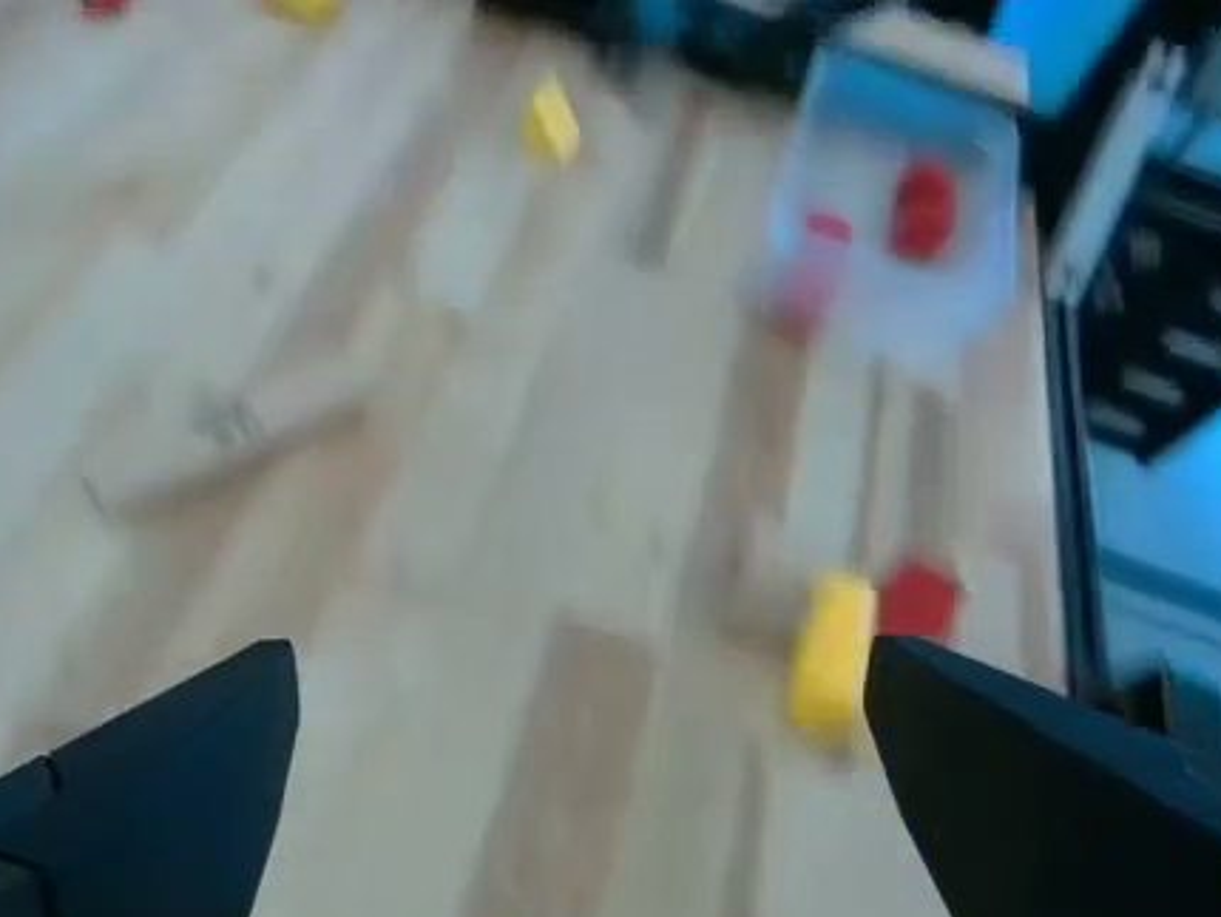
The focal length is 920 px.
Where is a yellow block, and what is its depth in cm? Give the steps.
Location: (824, 682)
Edge pixels: (815, 736), (847, 574)
Size in pixels = sqrt((847 - 815)**2 + (736 - 574)**2) = 165 px
Actual size ~ 7.0 cm
Depth = focal length * actual size / size in pixels = 920 * 7.0 / 165 = 39.0 cm
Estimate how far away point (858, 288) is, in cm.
47.7
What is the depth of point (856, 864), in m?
0.356
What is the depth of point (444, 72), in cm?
58.2
